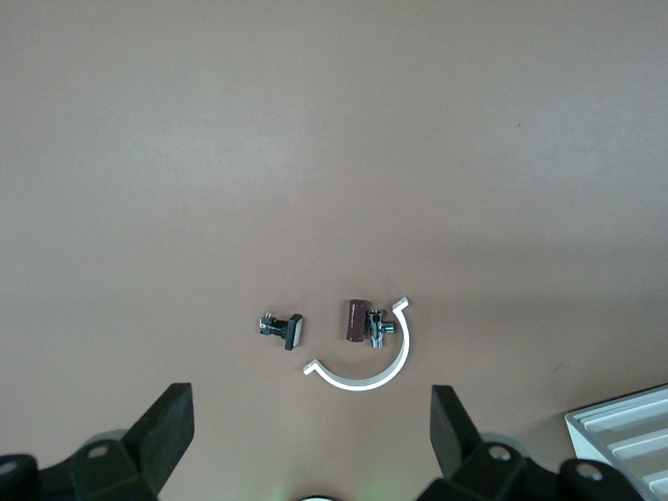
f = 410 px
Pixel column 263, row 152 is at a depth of 610 mm.
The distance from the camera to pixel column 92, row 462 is 99 mm.
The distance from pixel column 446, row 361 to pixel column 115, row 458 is 608 mm.
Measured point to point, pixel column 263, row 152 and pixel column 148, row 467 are 540 mm apart.
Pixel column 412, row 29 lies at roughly 573 mm from the camera.
